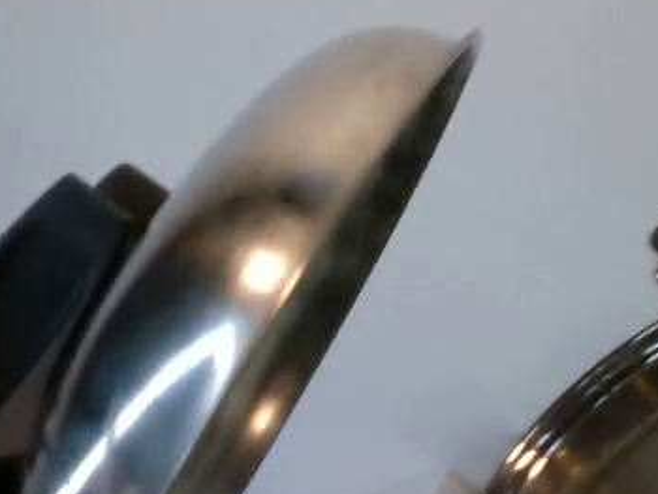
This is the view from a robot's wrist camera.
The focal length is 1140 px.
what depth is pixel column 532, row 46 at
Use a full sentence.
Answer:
The camera sees pixel column 532, row 46 at a depth of 27 inches.
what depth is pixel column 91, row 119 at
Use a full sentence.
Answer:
The camera sees pixel column 91, row 119 at a depth of 31 inches.
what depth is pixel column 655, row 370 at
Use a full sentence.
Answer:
The camera sees pixel column 655, row 370 at a depth of 21 inches.
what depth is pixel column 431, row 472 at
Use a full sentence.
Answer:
The camera sees pixel column 431, row 472 at a depth of 40 inches.
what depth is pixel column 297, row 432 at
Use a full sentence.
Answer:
The camera sees pixel column 297, row 432 at a depth of 42 inches.
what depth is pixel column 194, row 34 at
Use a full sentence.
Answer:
The camera sees pixel column 194, row 34 at a depth of 31 inches.
